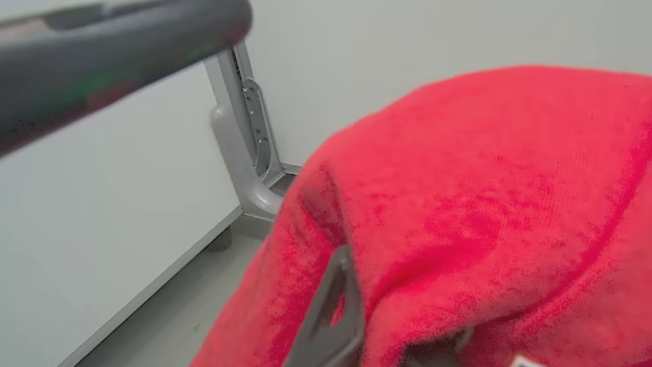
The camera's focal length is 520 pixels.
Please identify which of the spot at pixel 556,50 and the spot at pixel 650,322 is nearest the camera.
The closer one is the spot at pixel 650,322.
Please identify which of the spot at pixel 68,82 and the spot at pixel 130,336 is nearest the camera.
The closer one is the spot at pixel 68,82.
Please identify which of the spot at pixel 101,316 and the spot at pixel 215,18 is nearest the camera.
The closer one is the spot at pixel 215,18.
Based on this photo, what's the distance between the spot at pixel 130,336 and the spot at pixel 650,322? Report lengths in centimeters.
It comes to 78.4 centimeters.
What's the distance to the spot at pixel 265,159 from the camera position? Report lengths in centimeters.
I'd estimate 92.2 centimeters.
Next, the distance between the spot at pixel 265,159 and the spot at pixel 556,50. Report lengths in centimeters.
It's about 51.3 centimeters.
